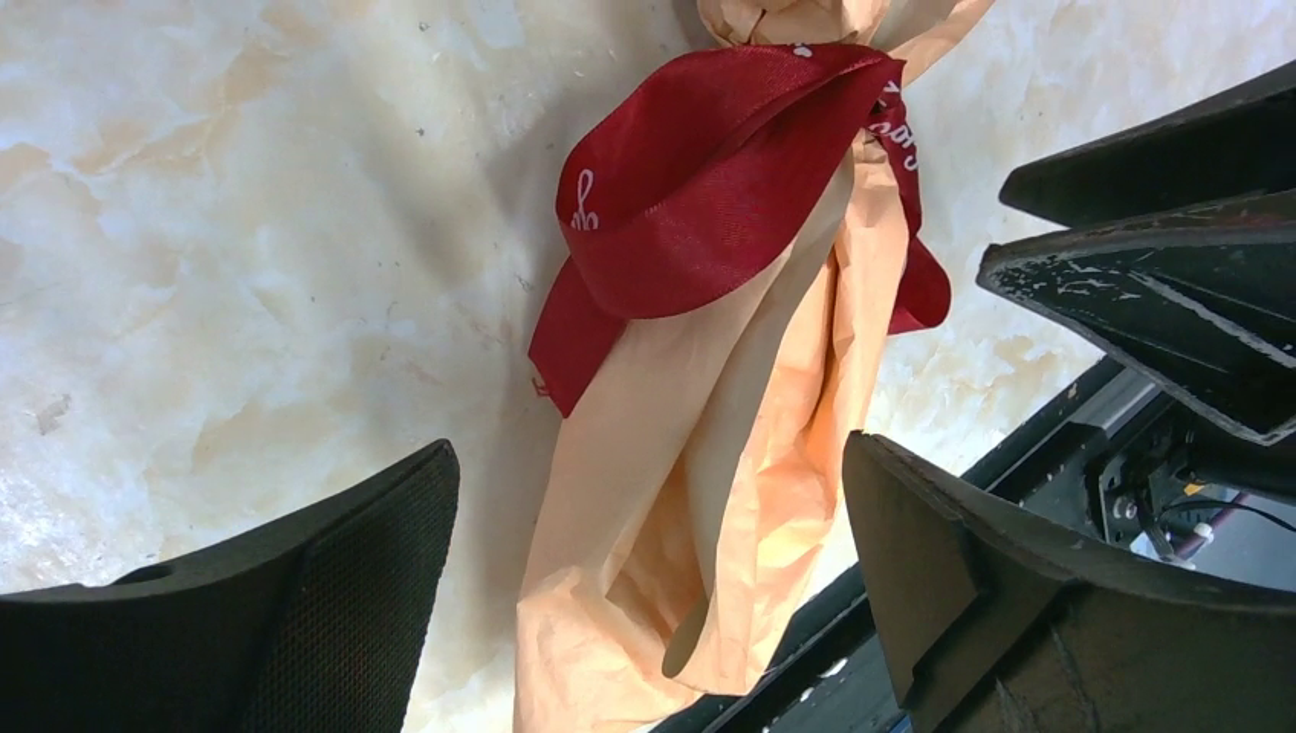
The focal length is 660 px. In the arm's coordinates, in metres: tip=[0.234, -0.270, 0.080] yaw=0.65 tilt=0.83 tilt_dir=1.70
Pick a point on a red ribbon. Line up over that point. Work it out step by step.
Red ribbon: pixel (699, 171)
Going straight down, the gripper lands at: (607, 422)
Offset right in the image ≈ 0.012 m
Offset up in the image ≈ 0.062 m
Image right, in the arm's axes = (cos(yaw), sin(yaw)) = (cos(0.65), sin(0.65)) = (0.796, 0.605)
Image up, in the arm's axes = (-sin(yaw), cos(yaw)) = (-0.605, 0.796)
Move = offset right × image right + offset up × image up = 0.012 × (0.796, 0.605) + 0.062 × (-0.605, 0.796) = (-0.028, 0.057) m
New position = tip + move = (0.234, -0.270) + (-0.028, 0.057) = (0.206, -0.213) m
Distance to move = √((-0.028)² + 0.057²) = 0.064 m
Lined up before moving (within 0.02 m)? 0.064 ≥ 0.02, so no
